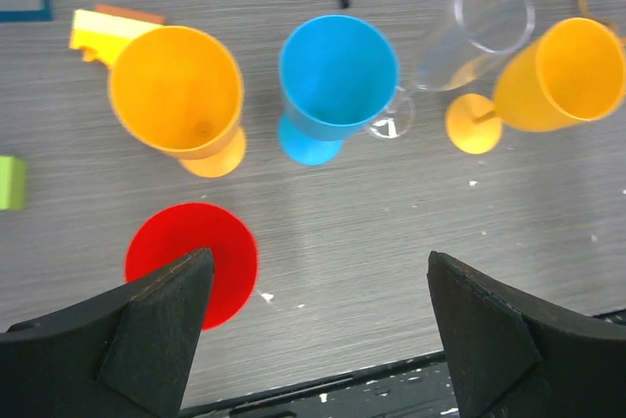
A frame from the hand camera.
Seen in this image, does the gripper lie right or left of the blue cup at (340, 73)?
left
The orange cup at (176, 84) stays where it is. Does the blue cup at (340, 73) need to be moved left or right to reach it?
left
